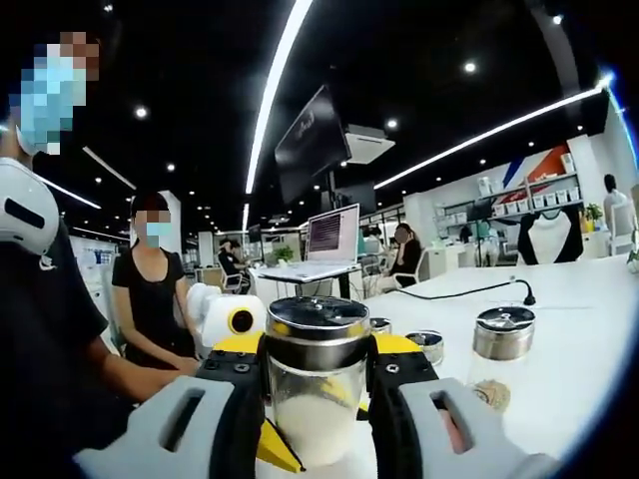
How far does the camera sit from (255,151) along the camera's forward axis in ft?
9.288

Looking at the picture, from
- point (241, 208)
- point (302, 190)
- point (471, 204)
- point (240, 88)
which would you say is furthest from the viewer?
point (241, 208)

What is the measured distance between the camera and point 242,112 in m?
2.345

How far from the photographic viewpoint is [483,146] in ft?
10.458

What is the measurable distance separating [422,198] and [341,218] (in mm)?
5045

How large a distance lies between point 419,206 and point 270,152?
392.3 centimetres

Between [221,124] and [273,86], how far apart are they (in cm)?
137.6

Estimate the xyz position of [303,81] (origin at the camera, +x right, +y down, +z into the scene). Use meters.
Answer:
(-0.178, -1.915, 2.019)

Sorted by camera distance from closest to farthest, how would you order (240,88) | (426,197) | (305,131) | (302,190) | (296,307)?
(296,307) → (305,131) → (302,190) → (240,88) → (426,197)

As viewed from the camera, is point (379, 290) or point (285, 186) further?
point (379, 290)

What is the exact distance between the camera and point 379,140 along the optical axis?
2.809m

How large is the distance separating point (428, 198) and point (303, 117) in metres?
5.089

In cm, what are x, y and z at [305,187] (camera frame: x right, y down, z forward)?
(-5.8, -23.8, 93.4)

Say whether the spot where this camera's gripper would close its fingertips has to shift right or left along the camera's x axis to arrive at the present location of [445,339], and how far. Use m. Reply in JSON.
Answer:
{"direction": "right", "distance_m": 0.222}

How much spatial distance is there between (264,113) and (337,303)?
7.977ft

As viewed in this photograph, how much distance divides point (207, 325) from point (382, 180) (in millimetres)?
5068

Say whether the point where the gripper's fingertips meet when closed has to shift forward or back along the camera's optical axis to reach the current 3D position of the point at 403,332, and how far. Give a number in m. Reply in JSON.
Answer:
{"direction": "forward", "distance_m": 0.251}

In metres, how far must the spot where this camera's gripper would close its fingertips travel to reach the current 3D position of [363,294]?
2.358

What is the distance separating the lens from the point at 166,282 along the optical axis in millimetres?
709

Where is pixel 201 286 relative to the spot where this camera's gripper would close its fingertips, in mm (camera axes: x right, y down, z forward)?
(-133, -6, 65)

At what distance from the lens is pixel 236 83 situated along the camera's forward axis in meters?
1.799

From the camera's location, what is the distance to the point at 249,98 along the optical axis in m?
2.098

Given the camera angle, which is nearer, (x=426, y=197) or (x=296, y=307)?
(x=296, y=307)

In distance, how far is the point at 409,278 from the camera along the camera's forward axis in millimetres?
2182

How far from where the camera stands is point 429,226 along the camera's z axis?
4.852m

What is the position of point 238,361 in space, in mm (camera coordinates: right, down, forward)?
(-32, 49, 70)

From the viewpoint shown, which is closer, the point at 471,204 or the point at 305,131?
the point at 305,131
